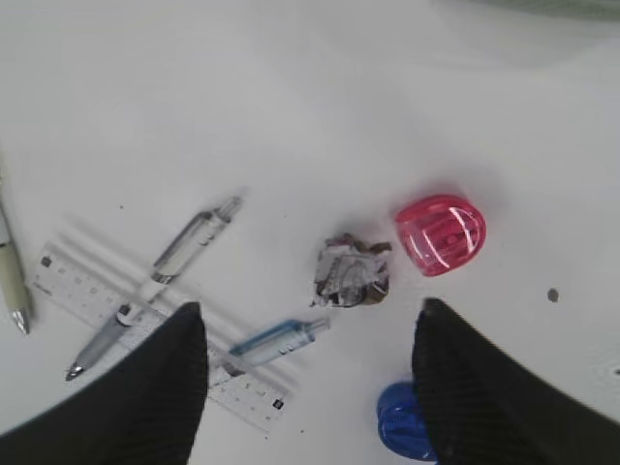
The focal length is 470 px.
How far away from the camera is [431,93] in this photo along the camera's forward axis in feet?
0.782

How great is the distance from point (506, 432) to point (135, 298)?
235 mm

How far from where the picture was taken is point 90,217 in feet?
0.879

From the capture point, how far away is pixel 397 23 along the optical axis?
0.767 ft

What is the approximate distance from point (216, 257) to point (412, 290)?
0.360 ft

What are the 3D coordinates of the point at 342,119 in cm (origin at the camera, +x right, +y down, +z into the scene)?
(1.6, -4.8, 24.5)

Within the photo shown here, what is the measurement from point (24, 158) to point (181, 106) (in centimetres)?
9.5

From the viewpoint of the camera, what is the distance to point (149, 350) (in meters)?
0.092

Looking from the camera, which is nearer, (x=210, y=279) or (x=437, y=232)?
(x=437, y=232)

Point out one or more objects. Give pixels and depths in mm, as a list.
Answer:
- paper [351, 271]: 233 mm

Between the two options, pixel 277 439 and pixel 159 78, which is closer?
pixel 159 78

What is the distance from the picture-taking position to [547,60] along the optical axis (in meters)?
0.230

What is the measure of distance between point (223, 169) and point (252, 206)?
2.6cm

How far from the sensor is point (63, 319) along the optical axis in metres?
0.281

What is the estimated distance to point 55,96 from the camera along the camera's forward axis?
25.6 centimetres

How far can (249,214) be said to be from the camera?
0.850 ft

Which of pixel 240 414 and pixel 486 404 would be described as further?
pixel 240 414

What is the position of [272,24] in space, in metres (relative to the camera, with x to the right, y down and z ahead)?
(-0.020, -0.095, 0.239)
